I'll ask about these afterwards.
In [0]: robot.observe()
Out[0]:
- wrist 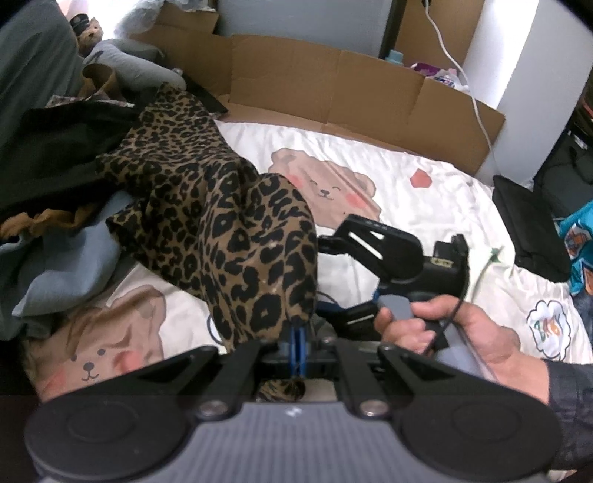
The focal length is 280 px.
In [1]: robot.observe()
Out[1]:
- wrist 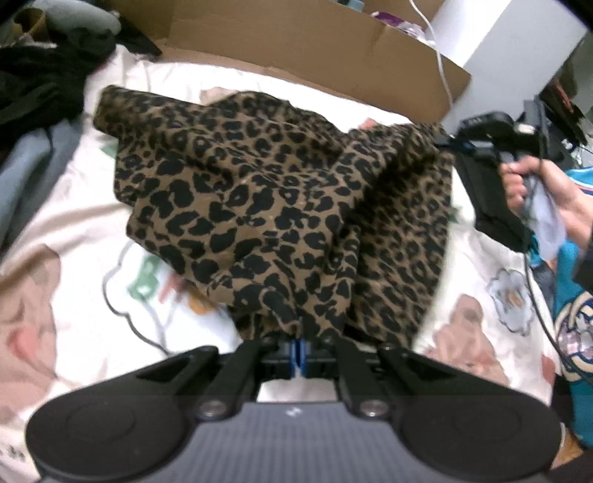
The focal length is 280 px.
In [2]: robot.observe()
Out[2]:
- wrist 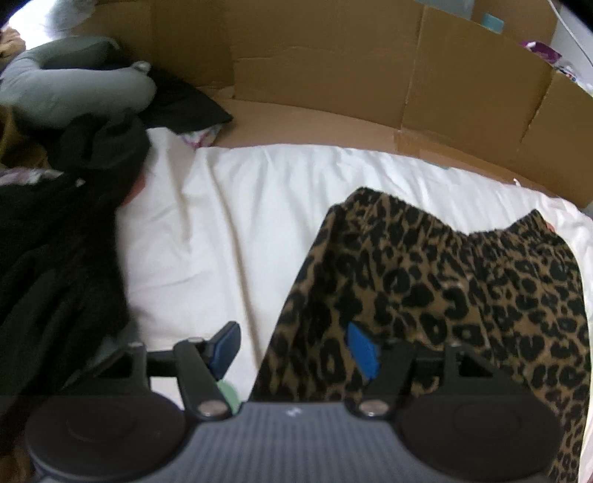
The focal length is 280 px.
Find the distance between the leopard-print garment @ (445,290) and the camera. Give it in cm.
About 20 cm.
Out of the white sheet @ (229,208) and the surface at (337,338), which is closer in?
The surface at (337,338).
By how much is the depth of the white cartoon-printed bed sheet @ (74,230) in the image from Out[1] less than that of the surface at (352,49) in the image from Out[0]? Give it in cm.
32 cm.
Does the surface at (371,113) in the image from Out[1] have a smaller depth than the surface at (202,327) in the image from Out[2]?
No.
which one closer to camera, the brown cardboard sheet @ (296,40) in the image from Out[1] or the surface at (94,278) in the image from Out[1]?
The surface at (94,278) in the image from Out[1].
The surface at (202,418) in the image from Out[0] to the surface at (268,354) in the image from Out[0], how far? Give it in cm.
About 5 cm.
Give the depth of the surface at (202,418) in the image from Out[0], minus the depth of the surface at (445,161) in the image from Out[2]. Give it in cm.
-29 cm.
